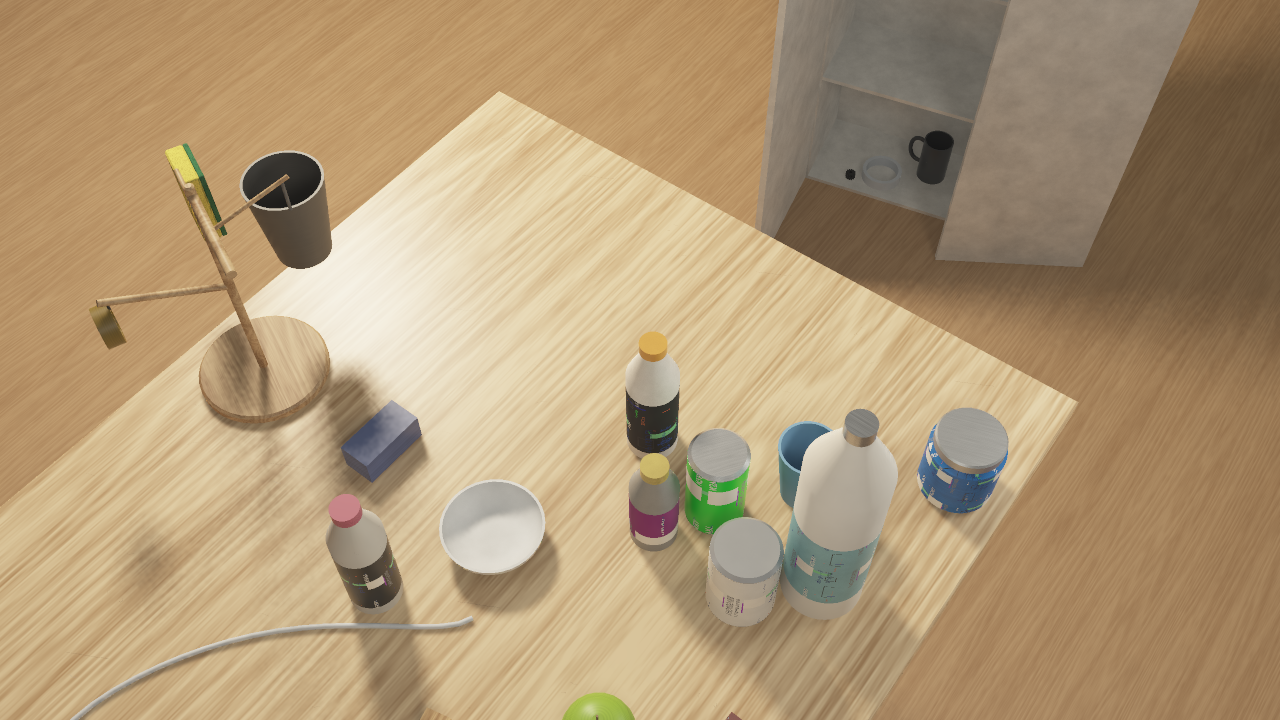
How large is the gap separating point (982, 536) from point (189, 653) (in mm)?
852

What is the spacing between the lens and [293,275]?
1.589 meters

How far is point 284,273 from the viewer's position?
1.591m

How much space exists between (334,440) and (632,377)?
1.226 feet

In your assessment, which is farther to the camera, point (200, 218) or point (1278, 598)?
point (1278, 598)

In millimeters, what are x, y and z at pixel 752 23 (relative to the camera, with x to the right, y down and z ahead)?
(301, -901, 3328)

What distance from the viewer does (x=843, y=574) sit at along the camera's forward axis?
4.016 feet

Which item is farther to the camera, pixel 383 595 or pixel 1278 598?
pixel 1278 598

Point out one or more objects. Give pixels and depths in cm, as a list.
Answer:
- can [743, 571]: 122.1 cm

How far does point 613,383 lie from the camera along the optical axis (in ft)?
4.883

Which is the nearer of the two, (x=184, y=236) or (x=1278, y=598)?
(x=1278, y=598)

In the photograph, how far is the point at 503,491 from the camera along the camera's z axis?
1.381 meters

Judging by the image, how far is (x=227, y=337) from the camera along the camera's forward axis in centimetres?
151.3

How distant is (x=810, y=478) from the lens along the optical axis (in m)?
1.134

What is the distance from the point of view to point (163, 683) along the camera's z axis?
1.269 metres

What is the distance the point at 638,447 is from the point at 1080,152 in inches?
60.48

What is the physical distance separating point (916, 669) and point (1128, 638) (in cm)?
40.4

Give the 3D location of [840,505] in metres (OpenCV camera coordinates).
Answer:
(0.181, 0.131, 1.120)
